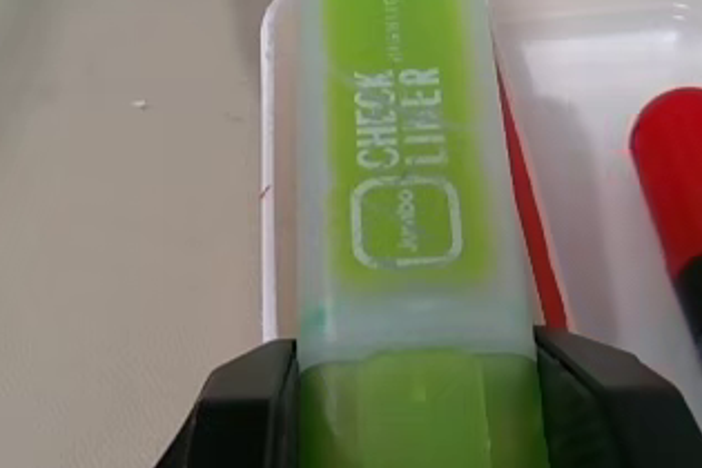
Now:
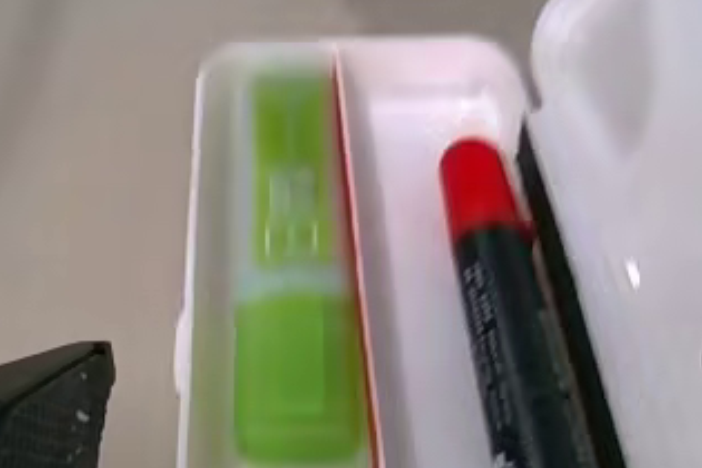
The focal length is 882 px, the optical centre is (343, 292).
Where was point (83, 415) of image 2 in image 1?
on the gripper
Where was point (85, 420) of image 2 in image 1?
on the gripper
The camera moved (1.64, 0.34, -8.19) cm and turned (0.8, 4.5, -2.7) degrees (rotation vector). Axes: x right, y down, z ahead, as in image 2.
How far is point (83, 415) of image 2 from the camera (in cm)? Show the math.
In image 1: it moves with the camera, so can't triangulate
Estimated depth ≈ 9.3 cm
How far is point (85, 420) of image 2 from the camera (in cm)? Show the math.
In image 1: it moves with the camera, so can't triangulate
Estimated depth ≈ 9.4 cm
